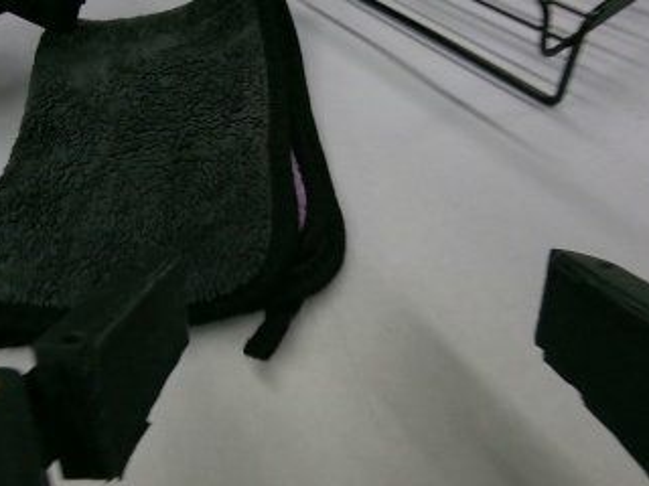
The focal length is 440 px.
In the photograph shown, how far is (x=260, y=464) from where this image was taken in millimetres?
137

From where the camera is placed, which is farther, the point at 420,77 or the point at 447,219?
the point at 420,77

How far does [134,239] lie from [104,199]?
3.0 centimetres

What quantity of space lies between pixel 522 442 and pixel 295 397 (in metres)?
0.07

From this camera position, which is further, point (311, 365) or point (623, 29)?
point (623, 29)

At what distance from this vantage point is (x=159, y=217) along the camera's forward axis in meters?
0.18

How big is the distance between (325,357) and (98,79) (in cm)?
19.2

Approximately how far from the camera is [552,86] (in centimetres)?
20.9

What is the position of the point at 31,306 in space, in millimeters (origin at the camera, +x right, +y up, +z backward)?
(-108, -24, -161)

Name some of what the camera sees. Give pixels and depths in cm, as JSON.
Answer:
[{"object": "towel", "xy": [136, 152], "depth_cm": 20.0}]

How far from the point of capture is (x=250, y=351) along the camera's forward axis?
14.9cm

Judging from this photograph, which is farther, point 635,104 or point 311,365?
point 635,104

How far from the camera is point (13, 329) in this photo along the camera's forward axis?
0.16 meters

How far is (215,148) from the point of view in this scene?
19.3 centimetres

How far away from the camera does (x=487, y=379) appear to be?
0.463ft

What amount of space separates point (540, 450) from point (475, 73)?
6.85 inches

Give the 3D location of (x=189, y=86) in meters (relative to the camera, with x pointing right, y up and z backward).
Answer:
(-0.067, 0.079, -0.219)

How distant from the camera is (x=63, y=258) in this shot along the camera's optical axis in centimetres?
17.3
